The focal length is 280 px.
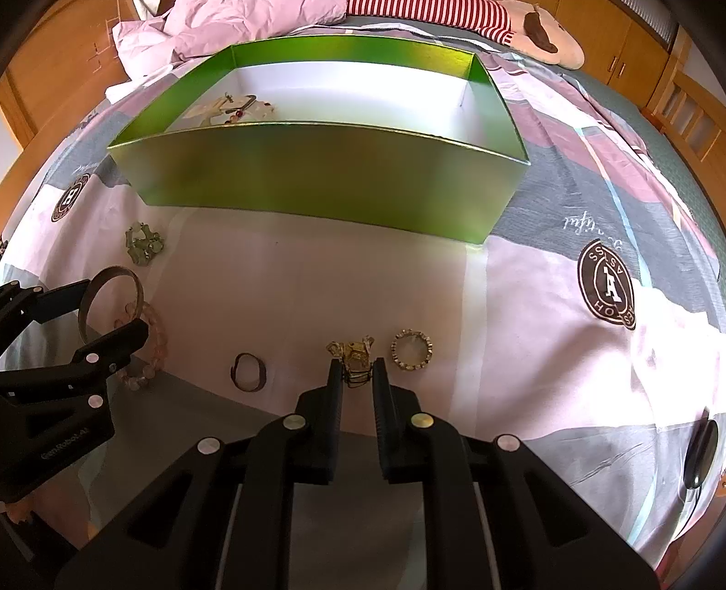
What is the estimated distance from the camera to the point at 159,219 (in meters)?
0.175

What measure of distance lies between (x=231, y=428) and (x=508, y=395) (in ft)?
0.481

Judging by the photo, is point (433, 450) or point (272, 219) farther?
point (272, 219)

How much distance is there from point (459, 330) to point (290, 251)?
107 millimetres

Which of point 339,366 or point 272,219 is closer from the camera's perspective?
point 339,366

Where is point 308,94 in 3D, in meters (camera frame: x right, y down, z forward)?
(-0.059, -0.222, 0.252)

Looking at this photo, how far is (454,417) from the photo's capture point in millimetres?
127

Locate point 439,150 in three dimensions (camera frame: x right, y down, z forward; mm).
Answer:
(35, -66, 113)

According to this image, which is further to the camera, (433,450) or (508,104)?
(508,104)

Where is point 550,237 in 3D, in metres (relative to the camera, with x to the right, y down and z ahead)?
(0.142, -0.043, 0.177)

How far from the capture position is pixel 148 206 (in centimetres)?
18.1

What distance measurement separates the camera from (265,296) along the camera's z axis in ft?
0.497

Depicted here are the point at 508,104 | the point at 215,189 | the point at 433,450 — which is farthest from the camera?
the point at 508,104

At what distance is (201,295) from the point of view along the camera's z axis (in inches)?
5.92

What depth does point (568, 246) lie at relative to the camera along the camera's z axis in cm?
17.5

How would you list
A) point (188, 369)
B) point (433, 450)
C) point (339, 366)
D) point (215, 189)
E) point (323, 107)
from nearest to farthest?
point (433, 450) → point (339, 366) → point (188, 369) → point (215, 189) → point (323, 107)

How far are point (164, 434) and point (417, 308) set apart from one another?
16.1 cm

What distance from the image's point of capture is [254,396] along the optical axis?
129mm

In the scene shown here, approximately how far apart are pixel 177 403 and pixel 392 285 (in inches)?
5.51

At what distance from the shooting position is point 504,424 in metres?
0.124

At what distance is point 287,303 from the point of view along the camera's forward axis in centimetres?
15.0

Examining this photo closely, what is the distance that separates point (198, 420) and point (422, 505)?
12.2 cm

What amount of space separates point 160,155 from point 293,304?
0.133 metres
